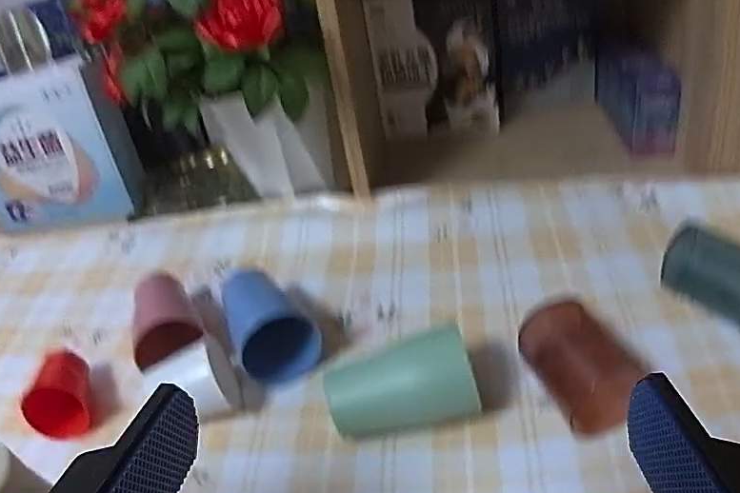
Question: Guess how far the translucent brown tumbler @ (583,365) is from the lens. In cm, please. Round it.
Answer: About 39 centimeters from the camera.

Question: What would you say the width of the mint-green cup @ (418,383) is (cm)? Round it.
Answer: Roughly 6 centimeters.

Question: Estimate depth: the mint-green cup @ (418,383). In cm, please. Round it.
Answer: Depth: 40 centimeters.

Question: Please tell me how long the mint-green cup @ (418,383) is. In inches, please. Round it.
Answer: It measures roughly 4 inches.

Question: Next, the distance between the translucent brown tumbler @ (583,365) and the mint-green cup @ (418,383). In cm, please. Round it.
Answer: Around 11 centimeters.

